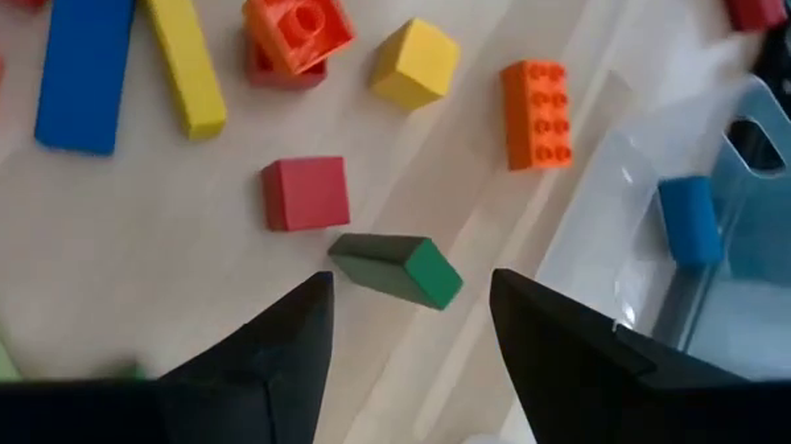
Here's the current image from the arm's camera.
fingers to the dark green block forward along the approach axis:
4.3 centimetres
